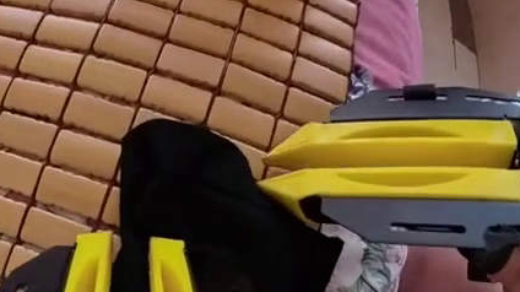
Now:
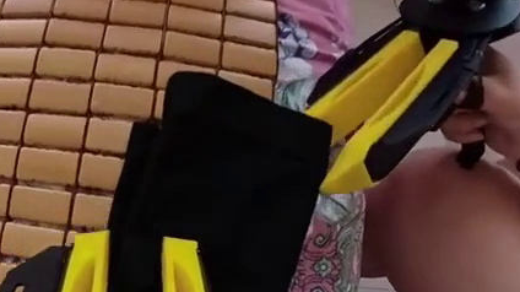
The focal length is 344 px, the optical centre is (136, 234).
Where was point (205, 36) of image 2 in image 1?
[271, 76]
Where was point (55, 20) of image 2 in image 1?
[109, 26]
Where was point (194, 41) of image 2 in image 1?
[258, 79]
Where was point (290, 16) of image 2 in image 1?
[364, 70]
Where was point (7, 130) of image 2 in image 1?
[35, 142]
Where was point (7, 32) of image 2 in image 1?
[54, 30]
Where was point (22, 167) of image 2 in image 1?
[44, 187]
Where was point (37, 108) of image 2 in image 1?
[71, 124]
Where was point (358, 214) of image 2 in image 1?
out of view
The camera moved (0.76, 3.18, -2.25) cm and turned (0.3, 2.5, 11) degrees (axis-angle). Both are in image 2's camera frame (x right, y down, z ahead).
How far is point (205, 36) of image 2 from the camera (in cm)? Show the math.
Match in image 1: (271, 76)
Lens distortion: too large to triangulate
Depth ≈ 24.4 cm
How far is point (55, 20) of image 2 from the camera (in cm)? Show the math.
Match in image 1: (109, 26)
Lens distortion: too large to triangulate
Depth ≈ 24.0 cm
